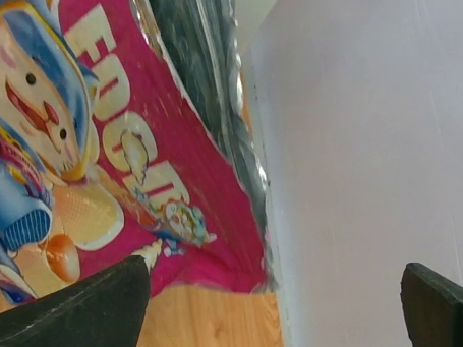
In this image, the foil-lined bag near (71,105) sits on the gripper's left.
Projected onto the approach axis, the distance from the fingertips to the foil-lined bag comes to 3 inches.
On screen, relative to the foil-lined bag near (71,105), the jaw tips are lower.
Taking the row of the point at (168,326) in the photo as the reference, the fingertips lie above it.
